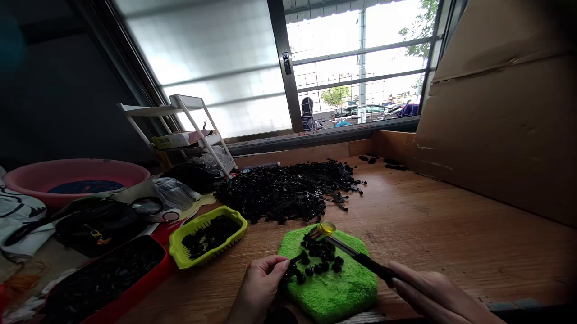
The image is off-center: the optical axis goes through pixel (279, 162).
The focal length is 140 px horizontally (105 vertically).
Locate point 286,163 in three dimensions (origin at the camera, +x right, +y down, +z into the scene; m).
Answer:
(0.048, 0.008, 0.930)

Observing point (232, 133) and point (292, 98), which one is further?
point (232, 133)

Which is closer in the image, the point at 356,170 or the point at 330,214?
the point at 330,214

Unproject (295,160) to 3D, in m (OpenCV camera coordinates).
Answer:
(0.109, -0.023, 0.949)

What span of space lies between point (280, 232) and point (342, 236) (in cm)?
16.6

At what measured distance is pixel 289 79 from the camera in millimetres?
742

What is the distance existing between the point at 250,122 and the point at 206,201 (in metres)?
0.65

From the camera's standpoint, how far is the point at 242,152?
0.90m

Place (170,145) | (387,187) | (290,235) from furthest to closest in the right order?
1. (170,145)
2. (387,187)
3. (290,235)

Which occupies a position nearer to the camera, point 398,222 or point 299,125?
point 398,222

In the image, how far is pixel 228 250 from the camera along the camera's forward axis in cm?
37.0

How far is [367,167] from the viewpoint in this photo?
0.73 m

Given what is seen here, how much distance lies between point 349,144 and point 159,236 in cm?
107.3

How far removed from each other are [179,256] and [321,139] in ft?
2.91

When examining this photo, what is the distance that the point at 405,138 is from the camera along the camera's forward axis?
650mm

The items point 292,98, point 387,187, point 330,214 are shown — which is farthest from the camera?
point 292,98

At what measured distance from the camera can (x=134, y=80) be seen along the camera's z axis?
704 millimetres

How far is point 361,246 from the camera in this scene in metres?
0.30

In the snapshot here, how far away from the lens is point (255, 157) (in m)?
0.90

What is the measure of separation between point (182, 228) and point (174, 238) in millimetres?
39

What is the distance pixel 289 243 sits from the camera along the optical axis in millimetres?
334

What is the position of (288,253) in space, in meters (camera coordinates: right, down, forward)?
(0.020, 0.263, 0.308)

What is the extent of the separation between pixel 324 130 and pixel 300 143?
180 mm
